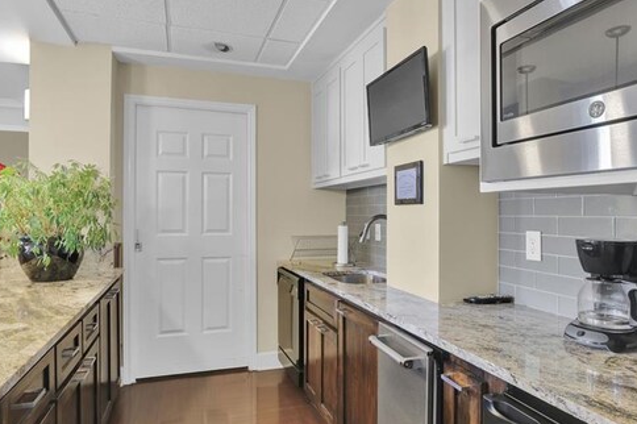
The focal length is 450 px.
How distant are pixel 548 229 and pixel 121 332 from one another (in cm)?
301

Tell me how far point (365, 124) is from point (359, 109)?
0.17 m

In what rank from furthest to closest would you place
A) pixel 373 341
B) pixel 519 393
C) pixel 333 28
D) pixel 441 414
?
pixel 333 28
pixel 373 341
pixel 441 414
pixel 519 393

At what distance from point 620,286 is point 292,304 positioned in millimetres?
2306

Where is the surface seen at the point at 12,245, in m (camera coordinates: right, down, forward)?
(-1.59, 0.17, 2.39)

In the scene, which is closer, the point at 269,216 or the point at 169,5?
the point at 169,5

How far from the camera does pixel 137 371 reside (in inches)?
141

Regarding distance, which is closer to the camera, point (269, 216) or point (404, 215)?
point (404, 215)

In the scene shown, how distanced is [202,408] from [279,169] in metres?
1.96

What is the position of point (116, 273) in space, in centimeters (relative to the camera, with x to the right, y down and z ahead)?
(-131, 40, 296)

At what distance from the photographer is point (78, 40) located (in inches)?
124

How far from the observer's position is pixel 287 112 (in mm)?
3953

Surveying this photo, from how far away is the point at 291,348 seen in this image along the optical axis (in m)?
3.37

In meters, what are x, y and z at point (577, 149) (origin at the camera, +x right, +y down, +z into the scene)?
(0.68, -0.16, 1.14)

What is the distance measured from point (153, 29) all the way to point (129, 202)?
1325mm

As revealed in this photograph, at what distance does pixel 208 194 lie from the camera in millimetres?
3780

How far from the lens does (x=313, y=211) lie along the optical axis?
157 inches

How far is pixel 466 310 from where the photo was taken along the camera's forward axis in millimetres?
1834

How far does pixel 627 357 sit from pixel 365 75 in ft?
7.06

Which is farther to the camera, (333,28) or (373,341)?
(333,28)

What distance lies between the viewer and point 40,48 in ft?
10.3

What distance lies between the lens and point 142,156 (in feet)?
11.9

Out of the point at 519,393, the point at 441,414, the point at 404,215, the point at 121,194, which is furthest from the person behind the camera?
the point at 121,194
